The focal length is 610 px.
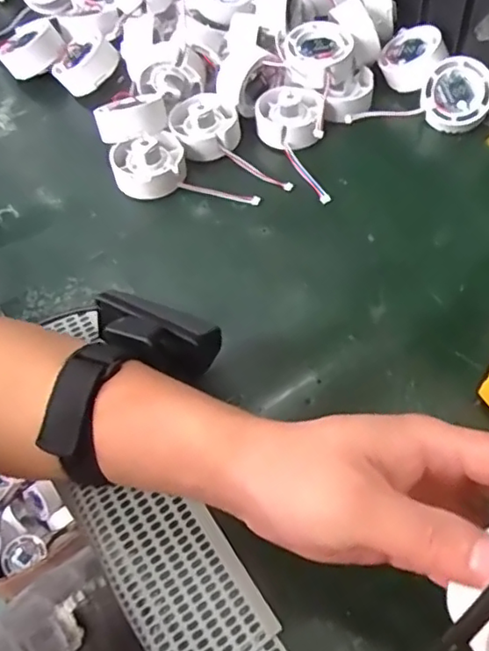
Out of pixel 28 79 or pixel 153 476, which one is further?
pixel 28 79

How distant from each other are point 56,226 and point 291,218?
0.175 m

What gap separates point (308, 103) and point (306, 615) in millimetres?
357

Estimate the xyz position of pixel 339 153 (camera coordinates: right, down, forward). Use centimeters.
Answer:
(7.9, -14.4, 49.3)

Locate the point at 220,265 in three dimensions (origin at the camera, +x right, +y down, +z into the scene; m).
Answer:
(-0.016, -0.043, 0.424)

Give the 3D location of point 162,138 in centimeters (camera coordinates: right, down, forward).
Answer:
(-6.4, -14.8, 47.0)

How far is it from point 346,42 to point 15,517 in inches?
30.01

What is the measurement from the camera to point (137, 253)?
44.0cm

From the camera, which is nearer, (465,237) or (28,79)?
(465,237)

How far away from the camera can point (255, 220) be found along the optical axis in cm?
44.4

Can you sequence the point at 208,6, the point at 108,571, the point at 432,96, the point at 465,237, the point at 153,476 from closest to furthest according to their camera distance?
the point at 153,476 → the point at 108,571 → the point at 465,237 → the point at 432,96 → the point at 208,6

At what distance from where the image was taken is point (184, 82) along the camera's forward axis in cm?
49.0

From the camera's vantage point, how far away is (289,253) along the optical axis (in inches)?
16.75

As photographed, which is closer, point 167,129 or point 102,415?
point 102,415

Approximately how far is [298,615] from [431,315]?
0.191 meters

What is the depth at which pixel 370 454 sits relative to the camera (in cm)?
23.9

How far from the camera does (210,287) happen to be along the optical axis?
0.416 metres

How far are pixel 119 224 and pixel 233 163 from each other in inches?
4.15

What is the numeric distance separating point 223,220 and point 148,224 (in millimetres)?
56

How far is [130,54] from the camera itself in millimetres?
502

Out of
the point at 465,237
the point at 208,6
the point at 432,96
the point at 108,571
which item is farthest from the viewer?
the point at 208,6

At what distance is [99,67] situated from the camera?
0.502 metres

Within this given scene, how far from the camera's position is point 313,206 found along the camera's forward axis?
44.9 cm
